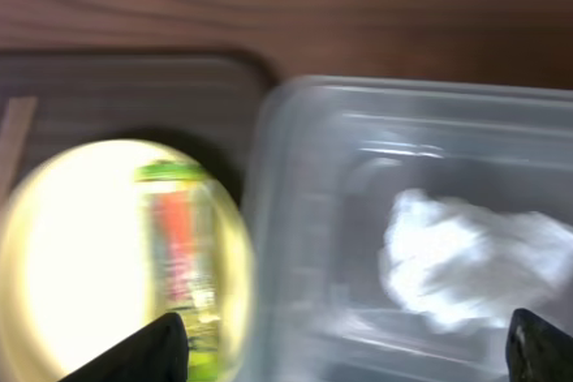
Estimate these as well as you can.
- Ignore everything else; how wide is the white tissue?
(A) 6 cm (B) 13 cm
- A
- Determine the length of the white tissue.
(A) 18 cm (B) 10 cm
- B
- What's the depth to the white tissue?
(A) 22 cm (B) 36 cm
- A
